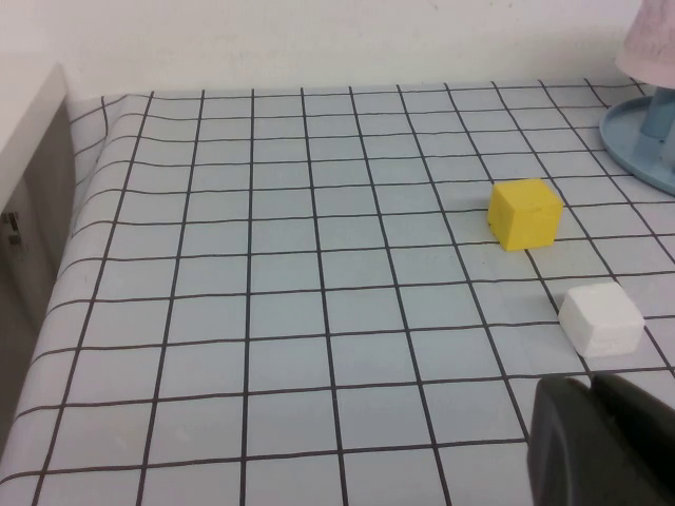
The picture puts the spot at 264,166 at a depth of 22 in.
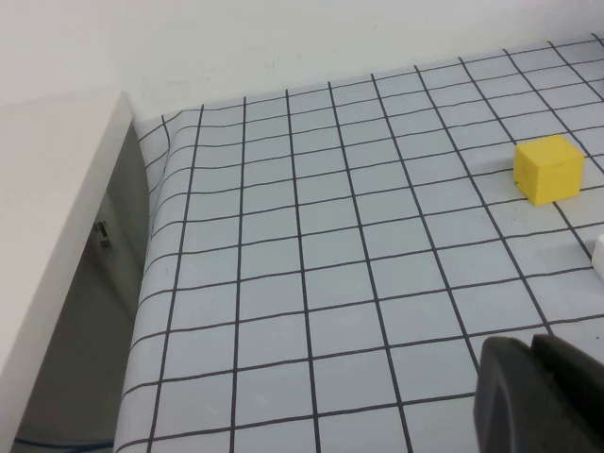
The picture puts the spot at 223,62 at a depth of 27 in.
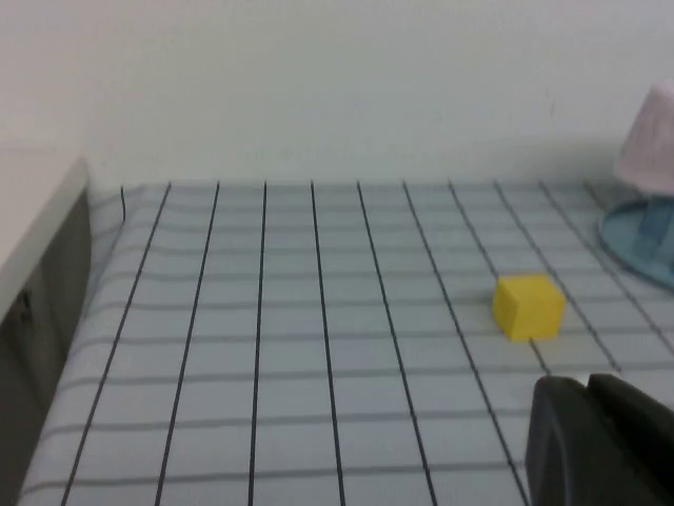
The picture puts the spot at 291,174 at a depth of 29 in.
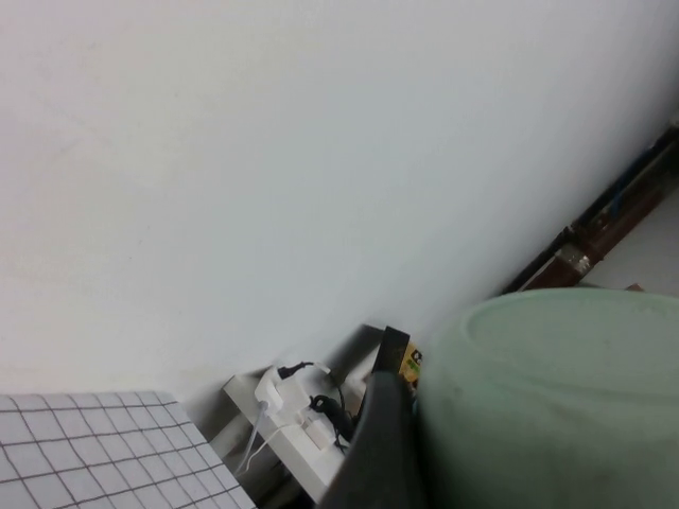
The picture puts the spot at 231,413 at a depth of 51 in.
